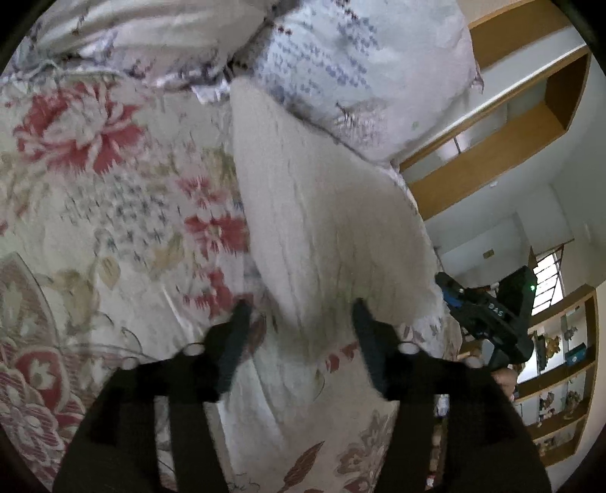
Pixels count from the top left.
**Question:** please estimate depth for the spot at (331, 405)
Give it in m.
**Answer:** Roughly 0.139 metres.

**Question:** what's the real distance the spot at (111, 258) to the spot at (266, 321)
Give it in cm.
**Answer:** I'd say 9.9 centimetres.

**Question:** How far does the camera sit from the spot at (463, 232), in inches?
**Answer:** Roughly 125.8 inches.

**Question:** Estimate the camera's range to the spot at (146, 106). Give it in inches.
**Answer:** The spot at (146, 106) sits about 5.3 inches away.

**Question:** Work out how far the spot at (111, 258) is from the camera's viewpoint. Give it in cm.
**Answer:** Somewhere near 8.8 centimetres.

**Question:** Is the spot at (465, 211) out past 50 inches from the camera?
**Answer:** Yes.

